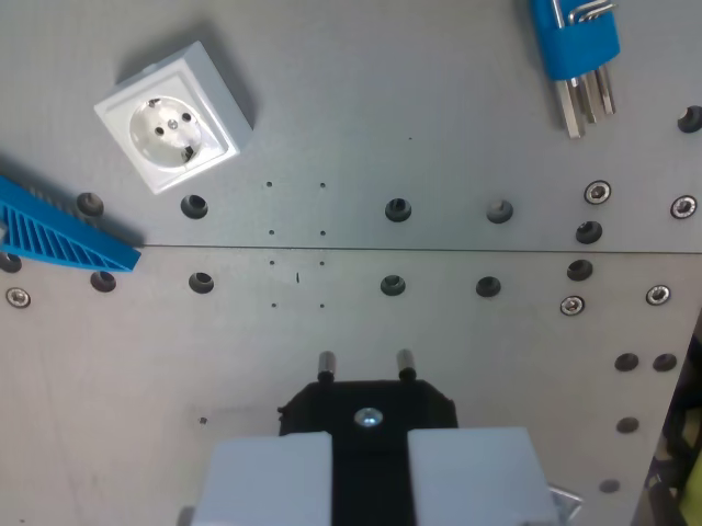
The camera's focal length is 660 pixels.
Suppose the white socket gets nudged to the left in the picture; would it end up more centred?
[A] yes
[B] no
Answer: [B]
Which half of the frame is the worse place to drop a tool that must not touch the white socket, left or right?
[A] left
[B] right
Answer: [A]
